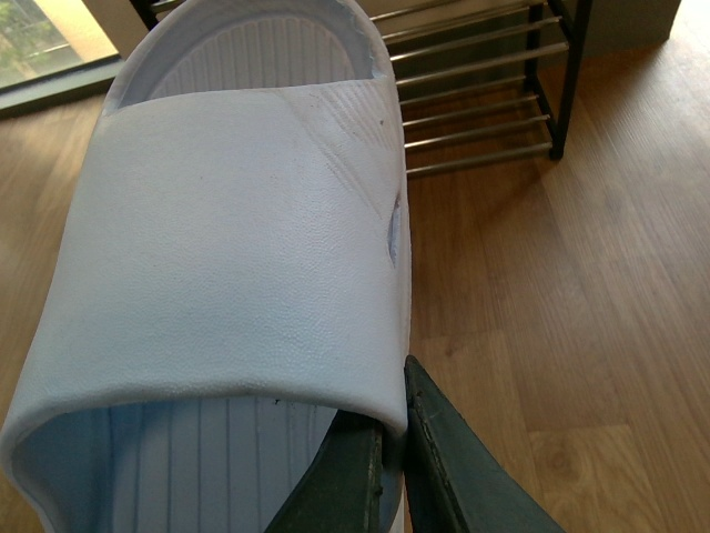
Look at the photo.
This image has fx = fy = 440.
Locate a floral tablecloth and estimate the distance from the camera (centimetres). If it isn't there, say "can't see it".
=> can't see it
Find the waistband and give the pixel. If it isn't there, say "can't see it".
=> can't see it
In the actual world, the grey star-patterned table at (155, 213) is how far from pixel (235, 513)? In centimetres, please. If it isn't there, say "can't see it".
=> can't see it
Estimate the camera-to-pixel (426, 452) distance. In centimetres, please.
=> approx. 7.0cm
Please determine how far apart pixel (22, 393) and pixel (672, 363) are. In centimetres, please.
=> approx. 57.0cm
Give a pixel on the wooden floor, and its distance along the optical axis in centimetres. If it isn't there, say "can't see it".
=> (577, 334), 51.0cm
